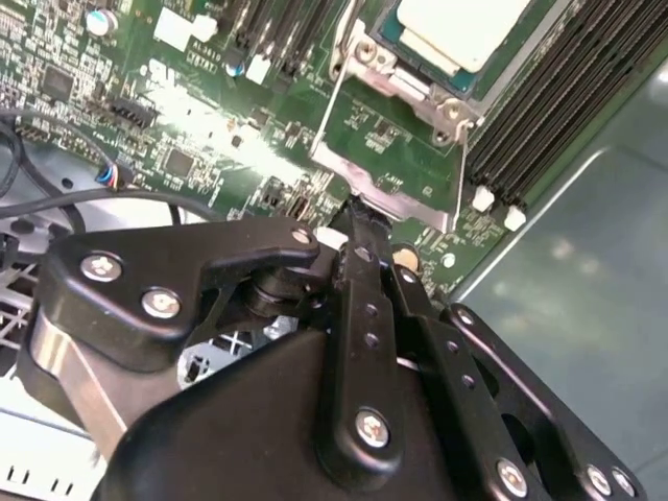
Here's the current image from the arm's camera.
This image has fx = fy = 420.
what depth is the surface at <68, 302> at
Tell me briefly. Measured from the camera, the surface at <68, 302> is 6.3 cm away.
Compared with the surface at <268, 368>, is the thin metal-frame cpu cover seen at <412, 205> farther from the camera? Yes.
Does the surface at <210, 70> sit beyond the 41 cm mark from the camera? No.
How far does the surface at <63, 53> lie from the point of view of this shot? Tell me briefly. The estimated depth of the surface at <63, 53> from the camera is 17.1 cm.
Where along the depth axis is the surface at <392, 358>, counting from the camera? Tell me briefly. The distance from the camera to the surface at <392, 358> is 8.1 cm.
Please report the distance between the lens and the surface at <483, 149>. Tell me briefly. The surface at <483, 149> lies at roughly 19.3 cm from the camera.
